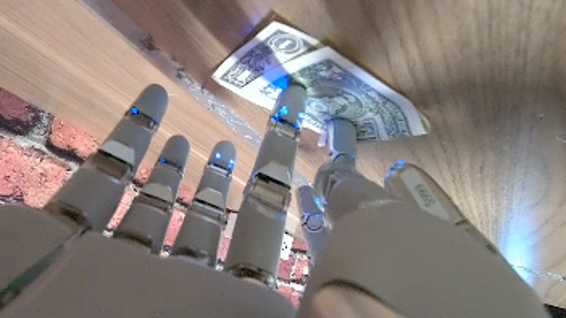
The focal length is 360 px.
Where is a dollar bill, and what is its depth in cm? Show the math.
Location: (347, 96)
Edge pixels: (275, 66), (417, 135)
Size in pixels = √((417 - 275)² + (135 - 66)²) = 158 px
Physical size ≈ 7.3 cm
Depth = focal length × physical size / size in pixels = 360 × 7.3 / 158 = 16.6 cm
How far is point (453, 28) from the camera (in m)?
0.11
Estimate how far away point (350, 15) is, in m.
0.12
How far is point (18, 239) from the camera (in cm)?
6.6
